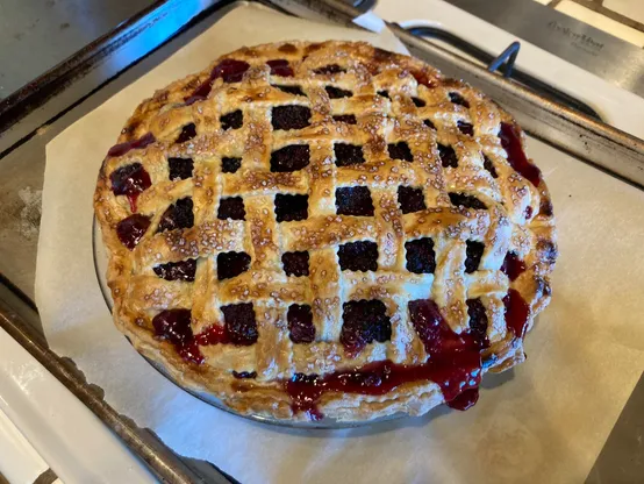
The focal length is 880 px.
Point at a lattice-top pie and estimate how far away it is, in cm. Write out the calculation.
Pixel: (324, 234)
Edge pixels: (94, 203), (555, 258)
Size in the image = √((555 - 94)² + (258 - 203)²) = 464 px
Real size ≈ 24.5 cm
Distance = focal length × real size / size in the image = 880 × 24.5 / 464 = 46.5 cm
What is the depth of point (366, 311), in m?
0.447
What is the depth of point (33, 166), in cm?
56.6
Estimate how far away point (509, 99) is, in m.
0.583
